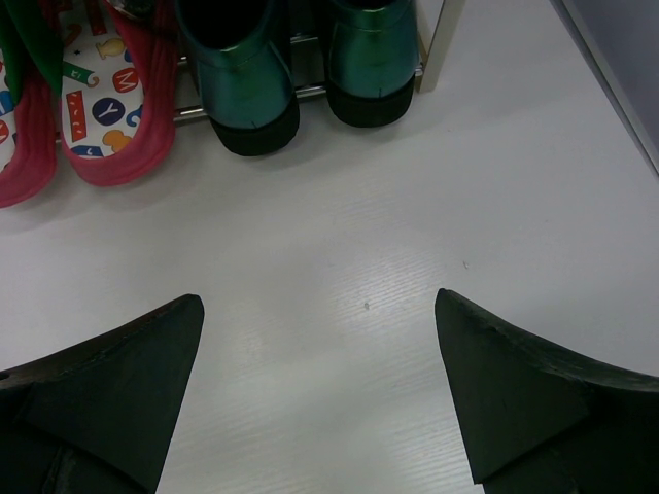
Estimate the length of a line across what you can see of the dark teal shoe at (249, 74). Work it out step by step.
Real size: about 6.4 cm
Edges: (196, 80), (290, 70)
Size in pixels = sqrt((290 - 196)^2 + (80 - 70)^2) = 95 px
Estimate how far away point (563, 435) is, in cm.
6.8
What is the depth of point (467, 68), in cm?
39.2
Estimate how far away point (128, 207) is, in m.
0.364
